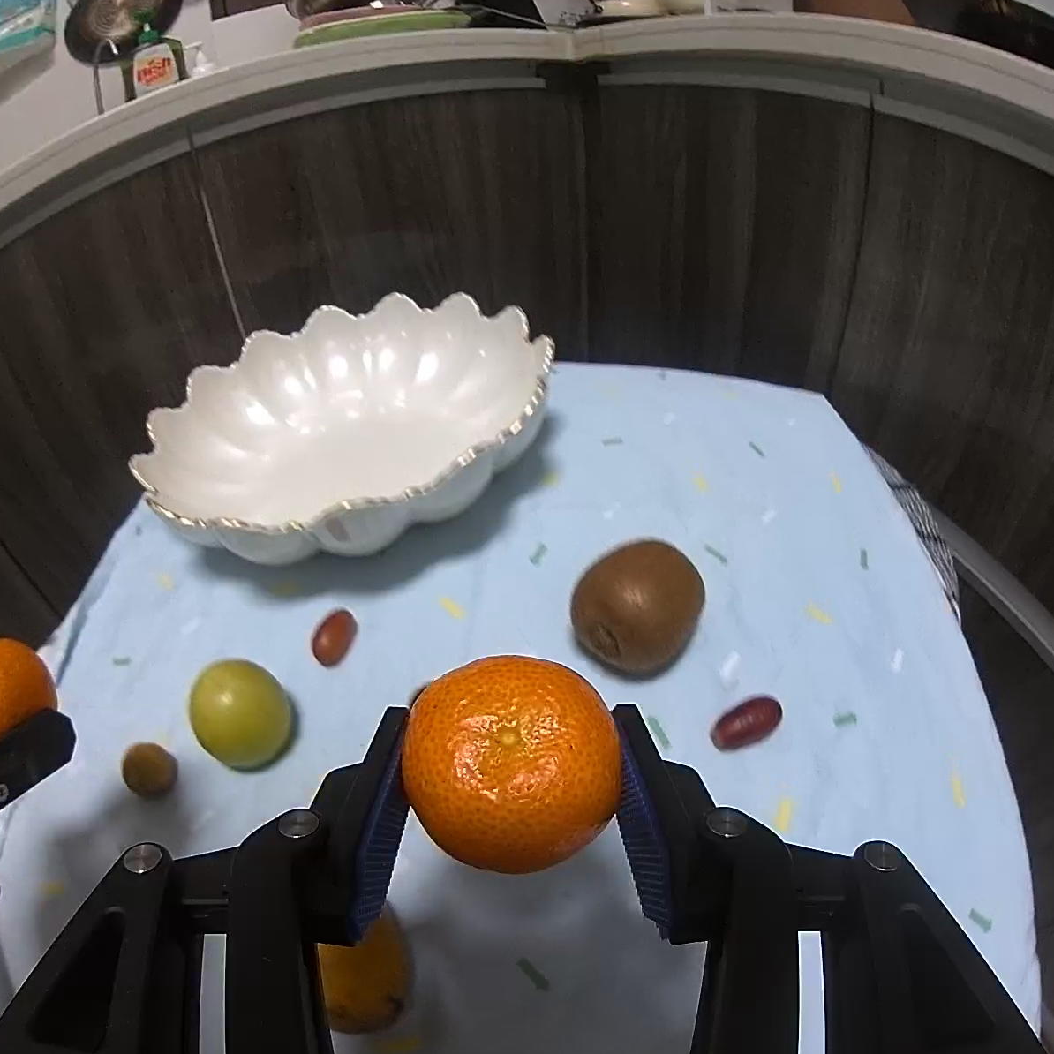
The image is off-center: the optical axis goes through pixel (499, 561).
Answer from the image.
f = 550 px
Prompt: Determine the vector, in inches, from the camera's origin to the kiwi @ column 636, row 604, with components along x right, y up, z forward.
Response: (2.0, -0.4, 8.4)

Prompt: Can you work out the 3D position of the mandarin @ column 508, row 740 relative to the camera? Please use x right, y up, z forward and give the numbers in inches.
Response: (0.0, -1.1, 3.6)

